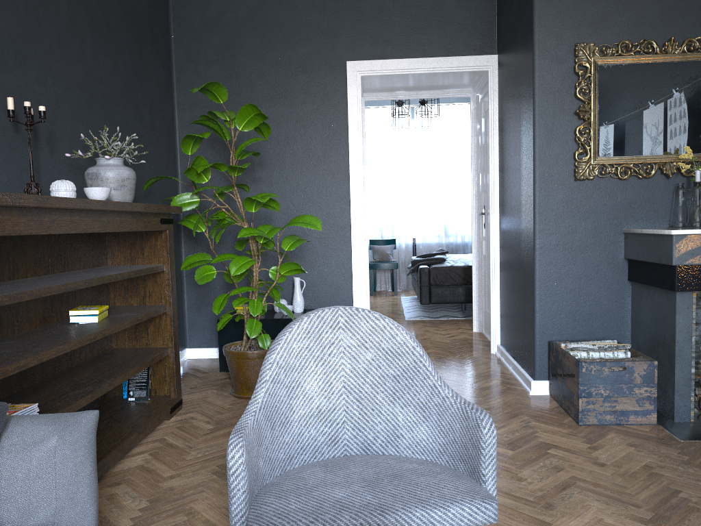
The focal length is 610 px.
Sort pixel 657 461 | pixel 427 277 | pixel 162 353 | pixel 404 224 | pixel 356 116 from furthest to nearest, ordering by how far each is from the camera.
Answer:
pixel 404 224 > pixel 427 277 > pixel 356 116 > pixel 162 353 > pixel 657 461

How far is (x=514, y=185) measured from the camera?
4075 millimetres

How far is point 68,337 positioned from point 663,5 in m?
3.53

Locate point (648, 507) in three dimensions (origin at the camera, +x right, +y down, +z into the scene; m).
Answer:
(1.07, 0.84, 2.18)

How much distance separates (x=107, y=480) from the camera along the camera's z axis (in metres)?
2.55

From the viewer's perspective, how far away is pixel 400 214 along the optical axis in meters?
9.19

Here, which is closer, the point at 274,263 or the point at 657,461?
the point at 657,461

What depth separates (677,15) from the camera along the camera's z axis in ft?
11.2

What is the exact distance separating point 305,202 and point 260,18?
1.44 meters

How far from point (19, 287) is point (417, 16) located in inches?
139

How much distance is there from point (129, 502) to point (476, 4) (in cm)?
408

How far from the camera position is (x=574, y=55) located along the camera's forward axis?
347 centimetres

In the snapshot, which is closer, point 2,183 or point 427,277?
point 2,183

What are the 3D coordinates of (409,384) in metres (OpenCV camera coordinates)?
(0.16, 0.31, 1.66)

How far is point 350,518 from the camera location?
1.33 m

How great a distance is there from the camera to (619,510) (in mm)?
2162

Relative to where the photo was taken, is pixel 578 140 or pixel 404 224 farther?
pixel 404 224

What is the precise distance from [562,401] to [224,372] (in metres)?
2.33

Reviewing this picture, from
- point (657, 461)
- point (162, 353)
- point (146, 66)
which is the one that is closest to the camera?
point (657, 461)

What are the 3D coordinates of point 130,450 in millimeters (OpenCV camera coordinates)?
(-1020, 823, 2814)

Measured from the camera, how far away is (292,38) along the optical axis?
15.3 feet

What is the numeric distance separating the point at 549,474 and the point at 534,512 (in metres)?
0.36

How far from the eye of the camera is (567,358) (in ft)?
10.6
